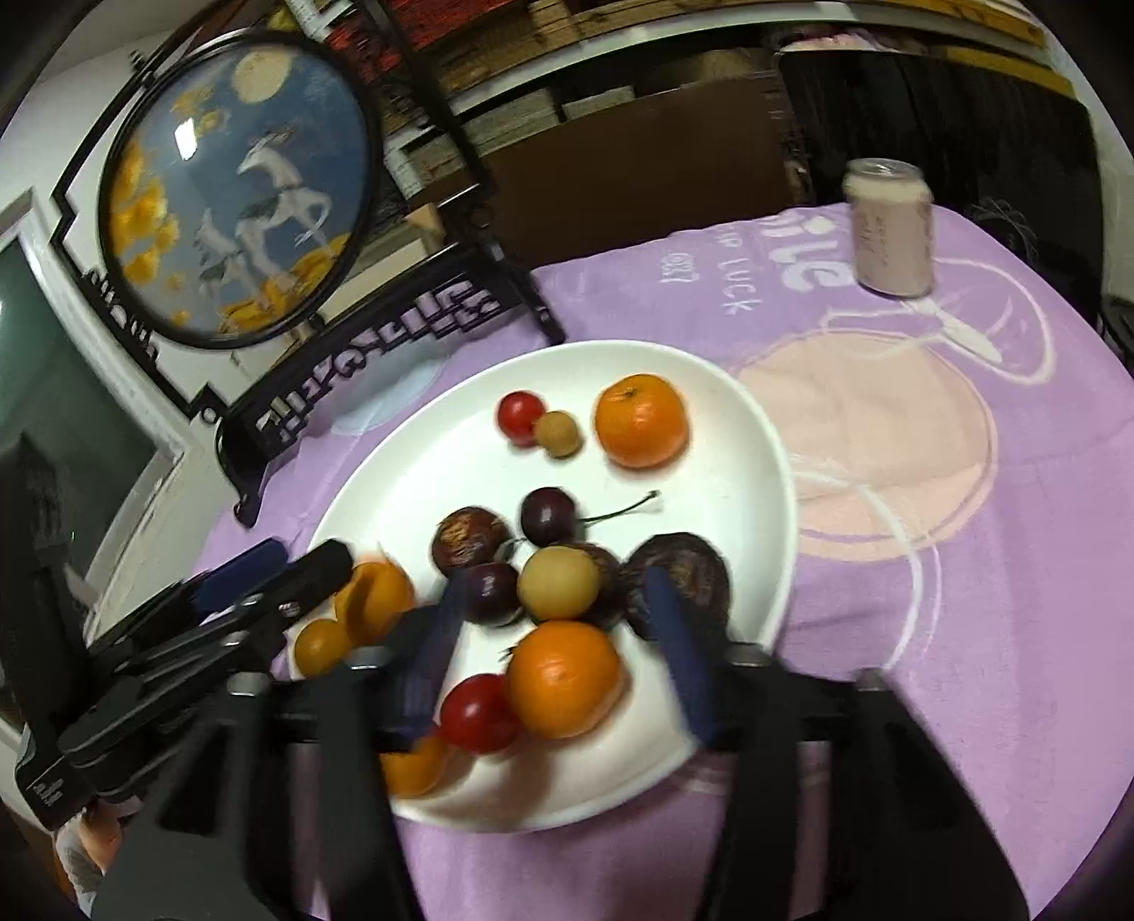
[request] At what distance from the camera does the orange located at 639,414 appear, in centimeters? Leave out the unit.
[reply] 19.1
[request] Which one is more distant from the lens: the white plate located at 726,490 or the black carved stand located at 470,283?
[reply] black carved stand
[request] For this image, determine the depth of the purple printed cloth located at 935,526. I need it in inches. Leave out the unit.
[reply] 5.0
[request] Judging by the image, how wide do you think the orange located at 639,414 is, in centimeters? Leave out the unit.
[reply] 4.3
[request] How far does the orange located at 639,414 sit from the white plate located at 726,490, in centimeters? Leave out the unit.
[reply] 5.1
